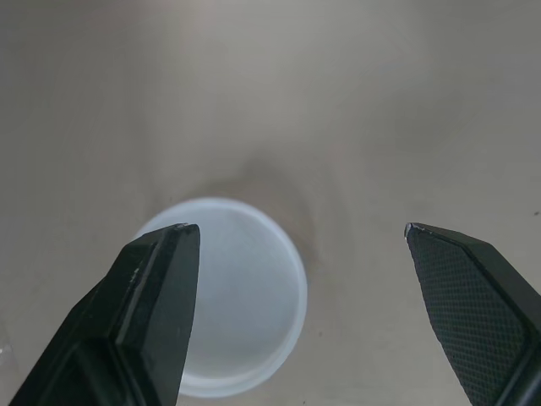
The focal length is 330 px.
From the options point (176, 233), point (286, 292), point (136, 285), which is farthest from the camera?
point (286, 292)

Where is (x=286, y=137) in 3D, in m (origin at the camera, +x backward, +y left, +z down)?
(-0.121, -0.005, -0.025)

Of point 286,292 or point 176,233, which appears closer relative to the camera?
point 176,233

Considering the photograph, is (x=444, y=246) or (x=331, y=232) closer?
(x=444, y=246)

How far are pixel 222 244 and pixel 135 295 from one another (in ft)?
0.168

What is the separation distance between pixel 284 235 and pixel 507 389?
67 millimetres

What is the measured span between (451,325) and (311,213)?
5.4 centimetres

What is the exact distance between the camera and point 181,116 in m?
0.120

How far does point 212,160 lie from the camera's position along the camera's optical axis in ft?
0.388

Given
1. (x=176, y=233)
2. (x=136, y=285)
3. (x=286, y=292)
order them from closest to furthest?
(x=136, y=285) < (x=176, y=233) < (x=286, y=292)

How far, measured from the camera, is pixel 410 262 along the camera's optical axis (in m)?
0.102

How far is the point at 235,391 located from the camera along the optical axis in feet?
0.312

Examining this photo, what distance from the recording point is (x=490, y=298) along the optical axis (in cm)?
6.4

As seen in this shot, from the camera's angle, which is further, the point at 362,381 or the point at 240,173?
the point at 240,173

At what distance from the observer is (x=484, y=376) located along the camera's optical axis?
67 millimetres

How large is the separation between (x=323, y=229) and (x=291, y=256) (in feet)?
0.052

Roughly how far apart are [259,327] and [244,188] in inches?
1.87

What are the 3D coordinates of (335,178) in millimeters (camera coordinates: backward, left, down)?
(-118, -22, -9)

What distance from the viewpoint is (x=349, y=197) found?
11.5cm

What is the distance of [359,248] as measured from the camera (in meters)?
0.109

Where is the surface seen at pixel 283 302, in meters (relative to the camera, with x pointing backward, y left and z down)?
(-0.103, -0.003, 0.030)

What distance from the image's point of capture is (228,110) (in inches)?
4.73
